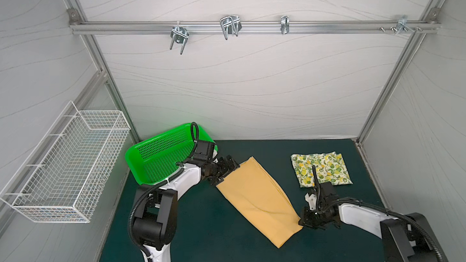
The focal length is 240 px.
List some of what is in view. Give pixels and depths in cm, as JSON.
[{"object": "white wire basket", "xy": [80, 154], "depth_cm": 75.6}, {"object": "green plastic basket", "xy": [153, 160], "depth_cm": 114.3}]
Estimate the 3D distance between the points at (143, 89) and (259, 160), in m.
0.614
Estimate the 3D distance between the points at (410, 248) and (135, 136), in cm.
119.6
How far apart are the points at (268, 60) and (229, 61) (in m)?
0.155
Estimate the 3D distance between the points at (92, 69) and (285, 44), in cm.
74.6
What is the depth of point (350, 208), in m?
0.641
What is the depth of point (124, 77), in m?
0.995
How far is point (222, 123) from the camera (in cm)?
119.1
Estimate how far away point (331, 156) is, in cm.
114.4
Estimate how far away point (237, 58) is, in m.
0.932
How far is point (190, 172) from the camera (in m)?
0.672
